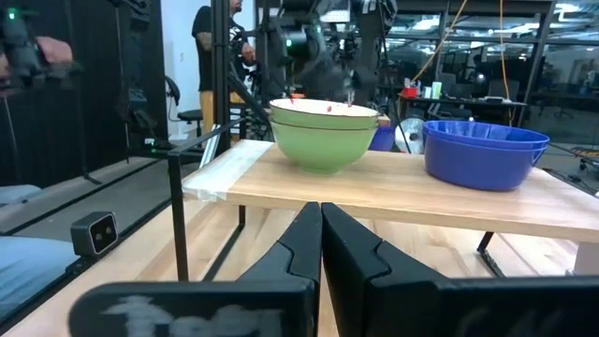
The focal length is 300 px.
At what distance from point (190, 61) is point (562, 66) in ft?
12.141

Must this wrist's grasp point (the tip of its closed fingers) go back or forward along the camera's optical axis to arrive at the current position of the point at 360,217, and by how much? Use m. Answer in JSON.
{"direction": "forward", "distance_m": 0.153}

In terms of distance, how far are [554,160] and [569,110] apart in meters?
0.531

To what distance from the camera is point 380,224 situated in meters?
0.533

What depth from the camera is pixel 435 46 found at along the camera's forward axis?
313.8 centimetres

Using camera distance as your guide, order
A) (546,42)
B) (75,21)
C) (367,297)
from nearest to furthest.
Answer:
(367,297) → (75,21) → (546,42)

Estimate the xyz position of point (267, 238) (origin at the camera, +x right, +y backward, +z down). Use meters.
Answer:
(-0.049, -0.471, 0.106)

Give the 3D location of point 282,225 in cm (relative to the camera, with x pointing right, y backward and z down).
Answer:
(-2.8, -51.0, 9.3)

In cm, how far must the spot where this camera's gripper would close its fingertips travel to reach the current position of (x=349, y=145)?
19.2

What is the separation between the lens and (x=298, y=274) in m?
0.060

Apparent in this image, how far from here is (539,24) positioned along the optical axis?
2.999 m

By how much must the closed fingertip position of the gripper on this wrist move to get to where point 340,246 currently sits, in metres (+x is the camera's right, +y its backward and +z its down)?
(0.000, 0.030, 0.002)

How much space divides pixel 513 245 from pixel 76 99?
2423 millimetres

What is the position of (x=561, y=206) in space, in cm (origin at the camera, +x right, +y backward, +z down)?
(24.2, -27.8, 3.4)

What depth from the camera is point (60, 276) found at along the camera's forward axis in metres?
0.373

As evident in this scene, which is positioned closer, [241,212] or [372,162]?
[372,162]

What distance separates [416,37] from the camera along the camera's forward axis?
123.02 inches

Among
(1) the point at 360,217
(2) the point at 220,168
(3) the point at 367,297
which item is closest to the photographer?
(3) the point at 367,297

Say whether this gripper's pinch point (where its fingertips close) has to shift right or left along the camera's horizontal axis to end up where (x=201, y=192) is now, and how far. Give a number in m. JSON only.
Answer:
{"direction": "left", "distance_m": 0.098}

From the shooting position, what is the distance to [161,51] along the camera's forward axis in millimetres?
2553

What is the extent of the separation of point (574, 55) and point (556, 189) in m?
3.854

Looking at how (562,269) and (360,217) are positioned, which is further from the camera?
(562,269)

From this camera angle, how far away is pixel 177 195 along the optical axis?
28.0cm

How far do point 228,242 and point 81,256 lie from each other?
19.0 cm

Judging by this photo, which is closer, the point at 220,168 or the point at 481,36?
the point at 220,168

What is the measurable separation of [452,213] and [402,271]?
8.74 inches

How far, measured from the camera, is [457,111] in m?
3.234
